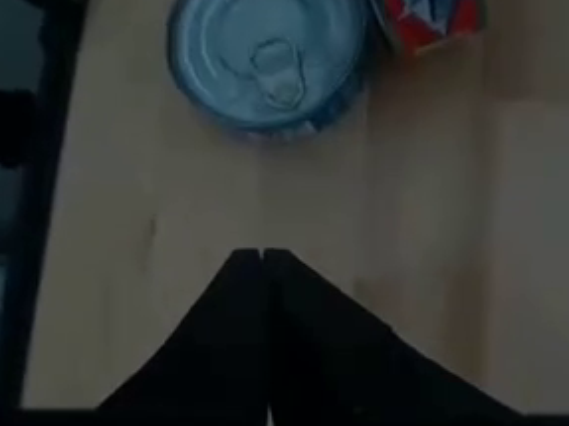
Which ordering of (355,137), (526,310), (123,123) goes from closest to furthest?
1. (526,310)
2. (355,137)
3. (123,123)

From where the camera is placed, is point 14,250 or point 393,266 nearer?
point 393,266

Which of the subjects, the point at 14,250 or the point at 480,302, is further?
the point at 14,250

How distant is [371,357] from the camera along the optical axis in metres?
0.070

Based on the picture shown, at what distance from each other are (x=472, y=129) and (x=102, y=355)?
0.614 feet

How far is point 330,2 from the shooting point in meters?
0.260

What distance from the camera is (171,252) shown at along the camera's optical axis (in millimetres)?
290

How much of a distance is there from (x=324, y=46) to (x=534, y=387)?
149 mm

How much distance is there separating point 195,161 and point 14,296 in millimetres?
111

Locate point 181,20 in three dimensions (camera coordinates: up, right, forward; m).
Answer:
(0.083, -0.044, 0.270)

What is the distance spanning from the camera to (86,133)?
30.8 cm

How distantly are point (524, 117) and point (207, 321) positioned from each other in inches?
8.77

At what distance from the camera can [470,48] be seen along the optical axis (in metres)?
0.275

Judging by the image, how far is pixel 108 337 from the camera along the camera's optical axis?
0.951 ft

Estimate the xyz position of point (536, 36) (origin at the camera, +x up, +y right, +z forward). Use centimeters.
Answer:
(7.2, 10.1, 27.0)

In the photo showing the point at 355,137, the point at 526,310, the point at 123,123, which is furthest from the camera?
the point at 123,123

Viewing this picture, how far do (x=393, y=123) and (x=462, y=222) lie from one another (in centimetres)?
4.9

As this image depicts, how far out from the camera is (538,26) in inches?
10.66

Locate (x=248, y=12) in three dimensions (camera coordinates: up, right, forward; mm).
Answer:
(84, -15, 267)

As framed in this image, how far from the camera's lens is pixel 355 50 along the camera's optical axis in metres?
0.256

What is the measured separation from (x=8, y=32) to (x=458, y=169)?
1288mm

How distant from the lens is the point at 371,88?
0.924 ft
